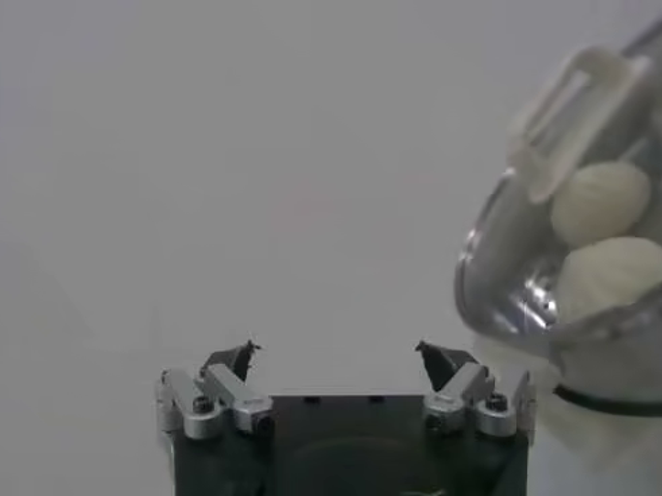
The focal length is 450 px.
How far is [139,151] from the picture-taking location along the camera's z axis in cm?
53.3

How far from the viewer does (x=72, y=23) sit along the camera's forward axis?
515 mm

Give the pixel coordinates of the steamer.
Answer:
(635, 337)

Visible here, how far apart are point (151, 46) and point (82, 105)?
111mm

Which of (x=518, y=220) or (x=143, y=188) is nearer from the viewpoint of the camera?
(x=518, y=220)

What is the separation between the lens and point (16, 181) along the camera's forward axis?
0.50 m

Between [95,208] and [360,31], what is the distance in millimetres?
408

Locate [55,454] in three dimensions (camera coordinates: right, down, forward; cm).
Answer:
(-33.2, 25.0, 51.7)

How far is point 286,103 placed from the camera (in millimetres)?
570

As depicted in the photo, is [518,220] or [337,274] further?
[337,274]

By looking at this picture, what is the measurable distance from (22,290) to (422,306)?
0.50 m

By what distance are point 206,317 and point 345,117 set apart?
313mm

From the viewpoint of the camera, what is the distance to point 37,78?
506 millimetres

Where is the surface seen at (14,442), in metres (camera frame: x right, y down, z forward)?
(-0.378, 0.232, 0.507)

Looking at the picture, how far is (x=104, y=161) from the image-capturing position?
0.53m

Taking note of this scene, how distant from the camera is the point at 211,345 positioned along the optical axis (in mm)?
551

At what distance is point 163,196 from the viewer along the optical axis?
0.54 m
